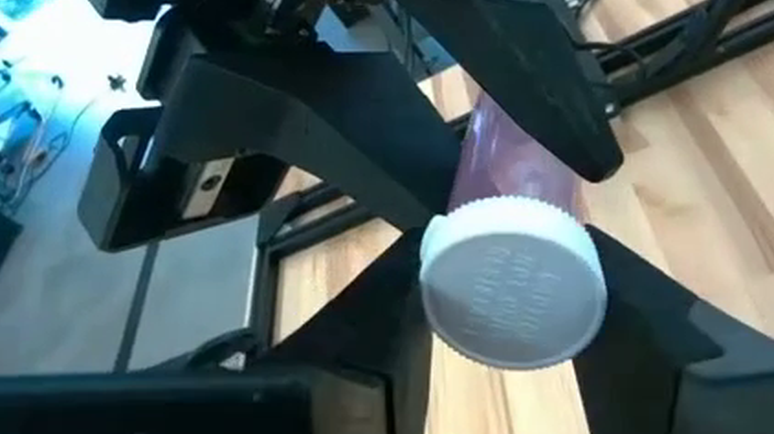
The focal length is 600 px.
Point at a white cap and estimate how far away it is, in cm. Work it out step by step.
Position in the image: (512, 277)
Edge pixels: (420, 282), (604, 282)
Size in pixels = 604 - 420 = 184 px
Actual size ≈ 2.4 cm
Depth = focal length * actual size / size in pixels = 600 * 2.4 / 184 = 7.8 cm
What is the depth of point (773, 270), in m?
0.438
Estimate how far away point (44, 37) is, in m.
4.408
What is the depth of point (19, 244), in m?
3.052
